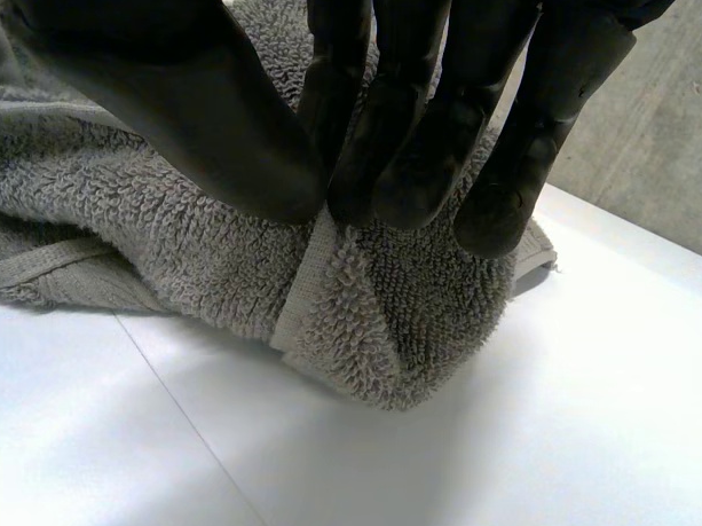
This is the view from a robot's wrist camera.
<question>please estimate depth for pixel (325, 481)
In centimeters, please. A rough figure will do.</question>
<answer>It's about 19 cm away.</answer>
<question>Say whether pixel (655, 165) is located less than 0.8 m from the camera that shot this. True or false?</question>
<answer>True</answer>
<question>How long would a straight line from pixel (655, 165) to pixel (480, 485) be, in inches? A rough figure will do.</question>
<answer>approx 18 in</answer>
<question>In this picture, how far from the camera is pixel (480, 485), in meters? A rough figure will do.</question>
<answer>Close to 0.20 m.</answer>
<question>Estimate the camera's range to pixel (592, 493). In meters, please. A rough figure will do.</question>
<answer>It's about 0.20 m away.</answer>
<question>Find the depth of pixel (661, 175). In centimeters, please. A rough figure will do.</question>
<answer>Approximately 49 cm.</answer>
